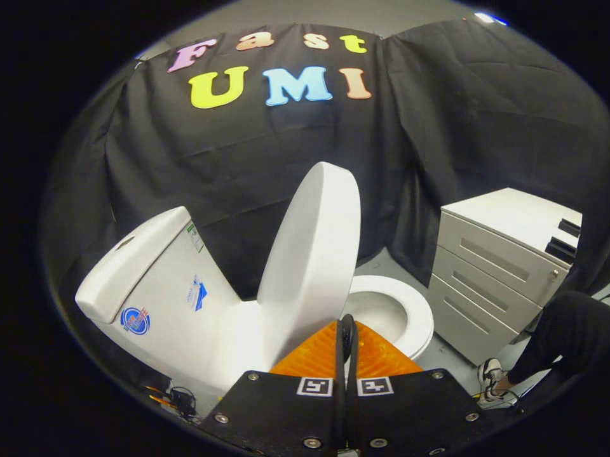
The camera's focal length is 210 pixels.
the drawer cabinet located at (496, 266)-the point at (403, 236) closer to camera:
drawer cabinet located at (496, 266)
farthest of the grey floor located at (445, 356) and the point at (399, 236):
point at (399, 236)
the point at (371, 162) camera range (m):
1.201
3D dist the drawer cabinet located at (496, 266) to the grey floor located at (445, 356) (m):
0.524
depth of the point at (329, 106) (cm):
97.9
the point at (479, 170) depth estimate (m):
0.702
